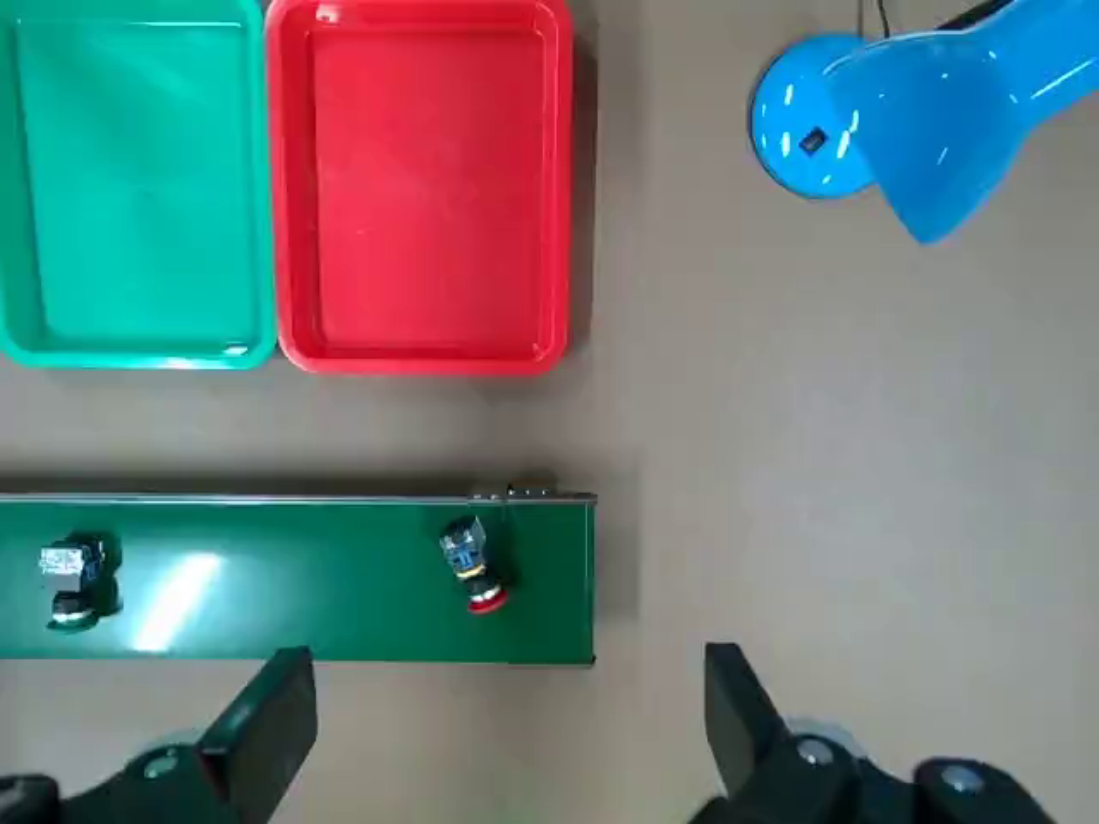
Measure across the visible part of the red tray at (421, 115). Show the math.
Physical span ~ 25.9 cm
Edges: (273, 187), (569, 187)
Apparent span = 569 - 273 = 296 px
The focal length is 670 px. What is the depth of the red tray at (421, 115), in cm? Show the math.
Distance from the camera = focal length * physical span / apparent span = 670 * 25.9 / 296 = 58.6 cm
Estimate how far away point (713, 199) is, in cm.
61.1
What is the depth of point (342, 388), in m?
0.639
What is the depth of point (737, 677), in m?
0.121
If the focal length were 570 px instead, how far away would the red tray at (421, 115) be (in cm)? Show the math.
Distance from the camera = focal length * physical span / apparent span = 570 * 25.9 / 296 = 49.9 cm
